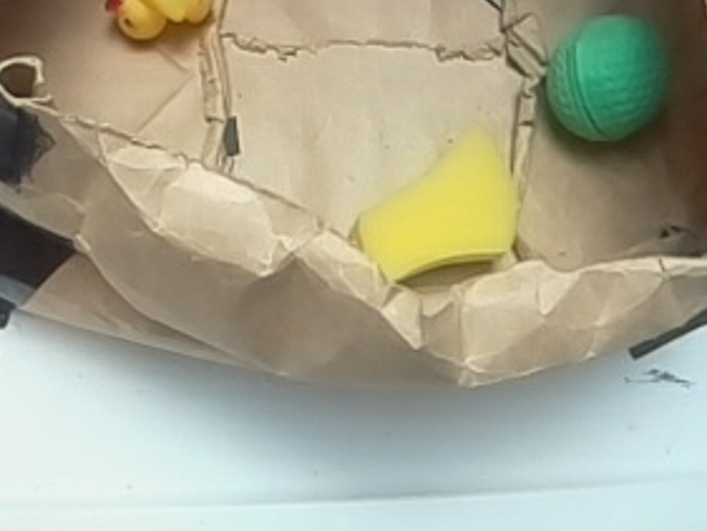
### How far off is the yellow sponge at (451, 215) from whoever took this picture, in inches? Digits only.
11

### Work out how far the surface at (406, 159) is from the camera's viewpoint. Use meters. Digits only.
0.31

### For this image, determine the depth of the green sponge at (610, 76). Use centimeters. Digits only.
29

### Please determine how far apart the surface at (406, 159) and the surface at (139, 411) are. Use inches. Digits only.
5

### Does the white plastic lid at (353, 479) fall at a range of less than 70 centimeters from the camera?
yes

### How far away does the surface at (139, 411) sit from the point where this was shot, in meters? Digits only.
0.28

